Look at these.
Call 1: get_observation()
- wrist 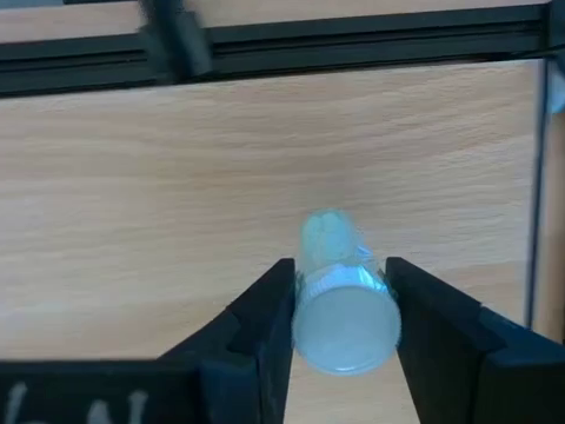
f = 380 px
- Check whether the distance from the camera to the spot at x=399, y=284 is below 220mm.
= Yep.
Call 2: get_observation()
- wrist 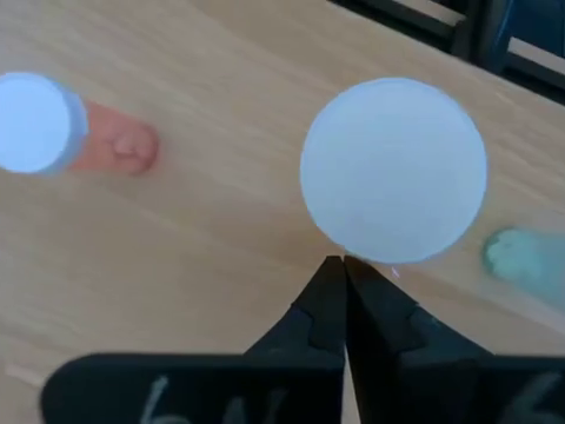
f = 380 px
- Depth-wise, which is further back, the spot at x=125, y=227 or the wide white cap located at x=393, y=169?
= spot at x=125, y=227
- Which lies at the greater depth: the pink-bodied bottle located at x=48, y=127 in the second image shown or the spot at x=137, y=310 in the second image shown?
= spot at x=137, y=310 in the second image shown
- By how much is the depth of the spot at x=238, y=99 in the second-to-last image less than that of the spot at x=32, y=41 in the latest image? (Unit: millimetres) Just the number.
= 22
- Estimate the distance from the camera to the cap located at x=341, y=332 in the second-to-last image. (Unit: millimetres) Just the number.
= 88
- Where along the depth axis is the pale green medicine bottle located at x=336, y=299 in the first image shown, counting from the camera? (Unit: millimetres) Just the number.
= 86
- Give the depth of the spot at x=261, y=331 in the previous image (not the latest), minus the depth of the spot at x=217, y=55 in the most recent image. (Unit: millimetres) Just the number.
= -91
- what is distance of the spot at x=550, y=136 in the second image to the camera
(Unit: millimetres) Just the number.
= 145
